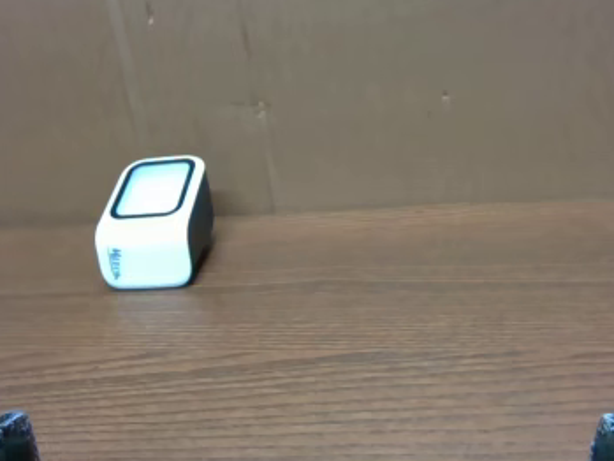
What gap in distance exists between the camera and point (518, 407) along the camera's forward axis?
34.0 centimetres

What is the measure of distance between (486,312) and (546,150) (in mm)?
228

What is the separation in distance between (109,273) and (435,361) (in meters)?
0.308

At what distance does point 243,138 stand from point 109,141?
16.3 cm

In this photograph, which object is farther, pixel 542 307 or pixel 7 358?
pixel 7 358

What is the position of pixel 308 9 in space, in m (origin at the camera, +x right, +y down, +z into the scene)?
(0.002, -0.217, 0.561)

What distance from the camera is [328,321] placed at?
44.8 centimetres

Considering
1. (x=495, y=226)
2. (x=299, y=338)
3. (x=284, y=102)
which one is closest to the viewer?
(x=299, y=338)

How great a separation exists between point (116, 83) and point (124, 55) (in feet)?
0.108

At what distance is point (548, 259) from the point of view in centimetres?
48.8

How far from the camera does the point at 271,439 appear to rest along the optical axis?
1.126ft

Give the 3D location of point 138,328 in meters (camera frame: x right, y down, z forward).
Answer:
(-0.141, 0.081, 0.475)

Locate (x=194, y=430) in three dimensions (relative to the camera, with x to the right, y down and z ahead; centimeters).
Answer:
(-7.1, 12.6, 35.8)

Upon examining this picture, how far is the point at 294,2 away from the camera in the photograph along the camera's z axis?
56.1 centimetres

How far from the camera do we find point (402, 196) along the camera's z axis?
0.625 meters

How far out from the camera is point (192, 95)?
623mm

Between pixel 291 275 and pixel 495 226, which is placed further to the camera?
pixel 495 226

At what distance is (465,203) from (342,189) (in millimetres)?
134

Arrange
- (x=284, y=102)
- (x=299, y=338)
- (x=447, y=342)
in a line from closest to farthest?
(x=447, y=342)
(x=299, y=338)
(x=284, y=102)

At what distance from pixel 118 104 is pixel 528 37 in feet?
1.431

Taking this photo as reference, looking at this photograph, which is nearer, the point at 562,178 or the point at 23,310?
the point at 23,310

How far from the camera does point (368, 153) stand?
612mm

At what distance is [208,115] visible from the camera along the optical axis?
2.061 feet
